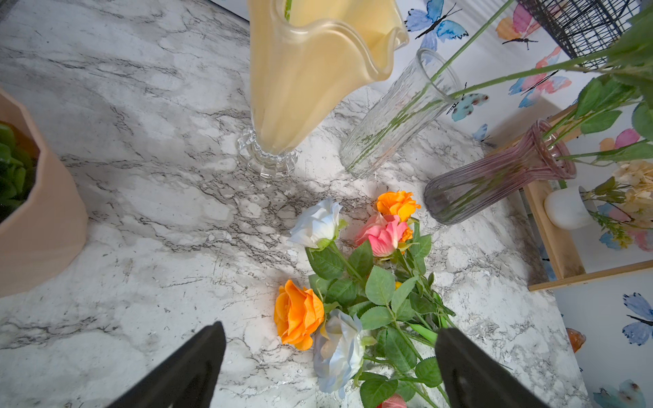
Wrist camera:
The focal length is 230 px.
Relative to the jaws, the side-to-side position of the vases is 9.1 cm to the right.
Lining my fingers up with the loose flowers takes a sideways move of 5.3 cm to the right.
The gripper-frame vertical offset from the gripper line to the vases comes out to 5.1 cm up.
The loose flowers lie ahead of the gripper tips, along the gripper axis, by 14.8 cm.
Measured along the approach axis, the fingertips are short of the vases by 27.1 cm.
